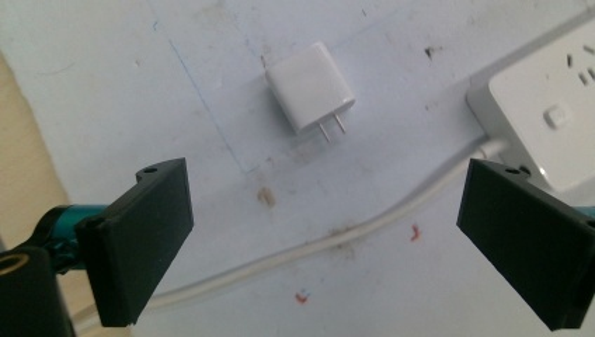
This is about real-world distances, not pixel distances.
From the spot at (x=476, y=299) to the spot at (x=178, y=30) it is 12.0 in.
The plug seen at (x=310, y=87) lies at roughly 8.2 in from the camera.
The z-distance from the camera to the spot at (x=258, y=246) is 9.0 in.
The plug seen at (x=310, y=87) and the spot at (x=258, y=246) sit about 4.8 in from each other.
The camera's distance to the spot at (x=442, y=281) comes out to 8.5 in.
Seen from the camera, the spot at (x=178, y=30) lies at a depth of 9.7 in.
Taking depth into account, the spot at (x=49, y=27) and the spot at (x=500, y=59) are 14.4 in apart.
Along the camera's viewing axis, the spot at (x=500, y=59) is 8.8 in out.
